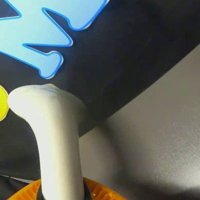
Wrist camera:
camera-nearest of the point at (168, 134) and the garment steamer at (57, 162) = garment steamer at (57, 162)
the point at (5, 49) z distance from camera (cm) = 45
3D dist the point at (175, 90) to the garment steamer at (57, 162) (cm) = 17
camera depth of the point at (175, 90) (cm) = 20
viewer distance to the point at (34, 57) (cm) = 48
